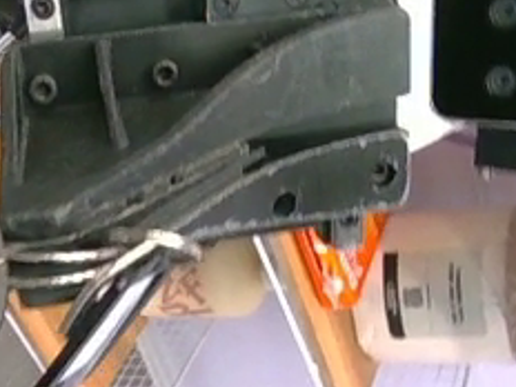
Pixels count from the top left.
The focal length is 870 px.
Q1. Estimate the white tag at (432,288)'s real width, not how big it looks in the image. Measure in centimetres.
A1. approx. 6.4 cm

Q2. depth of the white tag at (432,288)
Measure in centimetres.
A2. approx. 58.7 cm

